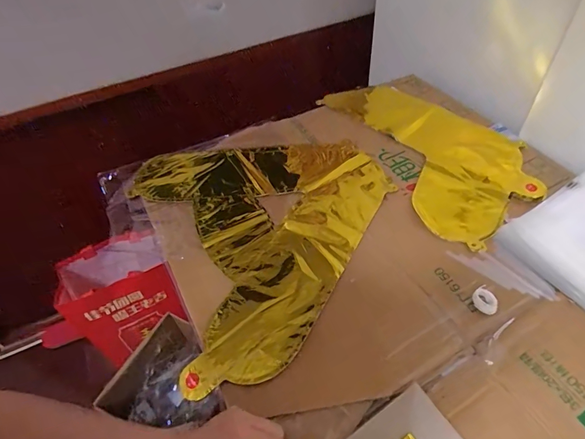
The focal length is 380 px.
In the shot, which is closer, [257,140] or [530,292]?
[530,292]

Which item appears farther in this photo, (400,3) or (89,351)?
(89,351)

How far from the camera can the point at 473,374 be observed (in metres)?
0.381

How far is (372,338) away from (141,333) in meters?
0.858

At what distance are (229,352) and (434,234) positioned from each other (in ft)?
0.969

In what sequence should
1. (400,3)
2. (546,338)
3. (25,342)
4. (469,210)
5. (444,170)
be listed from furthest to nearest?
(25,342) → (400,3) → (444,170) → (469,210) → (546,338)

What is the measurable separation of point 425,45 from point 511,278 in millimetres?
743

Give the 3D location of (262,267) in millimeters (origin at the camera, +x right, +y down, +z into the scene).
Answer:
(-37, 60, 474)

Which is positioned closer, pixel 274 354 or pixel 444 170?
pixel 274 354

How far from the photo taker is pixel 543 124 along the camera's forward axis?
0.573m

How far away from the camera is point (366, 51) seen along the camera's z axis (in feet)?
3.335

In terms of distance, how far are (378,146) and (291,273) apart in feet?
0.888

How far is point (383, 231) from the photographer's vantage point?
0.499 metres

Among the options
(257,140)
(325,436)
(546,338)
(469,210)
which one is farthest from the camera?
(257,140)

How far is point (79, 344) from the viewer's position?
1.307 metres

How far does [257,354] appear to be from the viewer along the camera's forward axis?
0.401 metres

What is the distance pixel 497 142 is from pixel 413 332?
37.1 cm

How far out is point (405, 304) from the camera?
17.01 inches

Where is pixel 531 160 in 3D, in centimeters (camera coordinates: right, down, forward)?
(37.5, -9.3, 59.3)

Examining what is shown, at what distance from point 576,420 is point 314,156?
445 mm

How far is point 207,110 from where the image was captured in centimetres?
102.3

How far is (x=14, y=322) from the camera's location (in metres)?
1.248

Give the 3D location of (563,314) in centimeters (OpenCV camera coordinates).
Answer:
(29.4, 10.3, 41.1)
